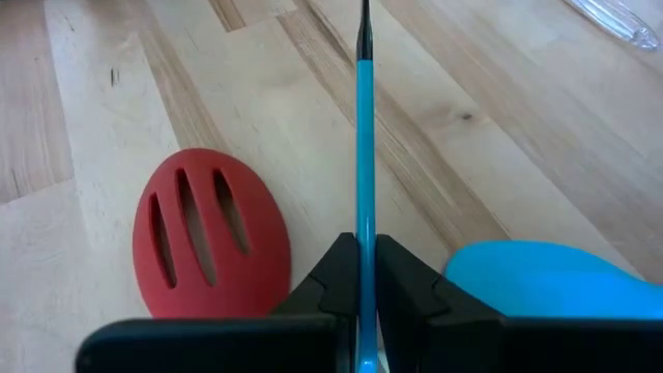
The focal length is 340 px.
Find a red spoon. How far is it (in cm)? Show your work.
Pixel: (212, 250)
Opposite edges: (134, 233), (286, 233)
Size in the image = 286 − 134 = 152 px
Physical size ≈ 5.5 cm
Depth = focal length × physical size ÷ size in the image = 340 × 5.5 ÷ 152 = 12.3 cm
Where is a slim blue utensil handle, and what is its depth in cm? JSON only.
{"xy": [367, 312], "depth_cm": 9.3}
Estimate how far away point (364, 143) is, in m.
0.11
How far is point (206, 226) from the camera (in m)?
0.12
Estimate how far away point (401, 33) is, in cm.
18.0
